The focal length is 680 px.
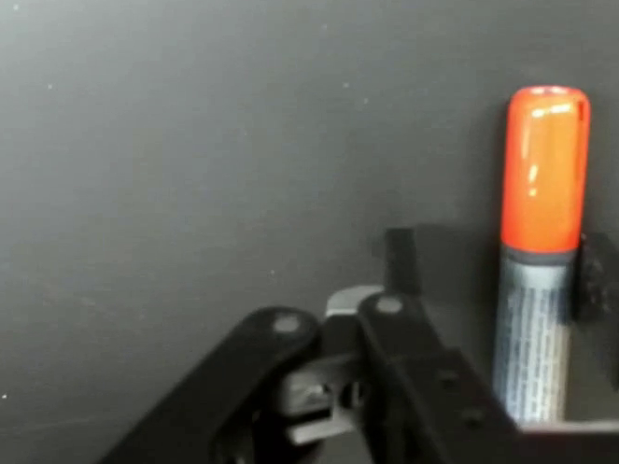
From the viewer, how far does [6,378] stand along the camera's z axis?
0.682 feet

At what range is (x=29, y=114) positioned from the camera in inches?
7.07

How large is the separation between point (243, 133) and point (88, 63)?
4.1 cm

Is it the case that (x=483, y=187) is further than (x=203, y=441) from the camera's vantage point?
Yes

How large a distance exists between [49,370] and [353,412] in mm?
116

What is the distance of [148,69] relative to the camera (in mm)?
171

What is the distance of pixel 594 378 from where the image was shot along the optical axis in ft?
0.596

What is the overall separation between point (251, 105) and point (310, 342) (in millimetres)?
74

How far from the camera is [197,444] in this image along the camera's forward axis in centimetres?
9.3

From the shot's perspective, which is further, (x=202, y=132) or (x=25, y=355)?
(x=25, y=355)

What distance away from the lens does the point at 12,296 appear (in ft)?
0.650

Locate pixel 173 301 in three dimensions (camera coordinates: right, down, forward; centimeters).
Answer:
(-3.7, 1.9, 19.2)

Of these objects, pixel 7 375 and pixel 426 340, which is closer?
pixel 426 340

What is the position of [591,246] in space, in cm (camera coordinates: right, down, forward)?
(6.5, 0.4, 15.3)

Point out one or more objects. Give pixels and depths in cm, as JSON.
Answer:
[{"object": "pen", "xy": [544, 175], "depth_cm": 14.9}, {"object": "black table", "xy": [148, 138], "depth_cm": 17.7}]

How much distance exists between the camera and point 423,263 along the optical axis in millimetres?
177

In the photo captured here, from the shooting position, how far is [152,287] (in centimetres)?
19.1

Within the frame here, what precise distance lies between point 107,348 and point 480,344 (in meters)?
0.103
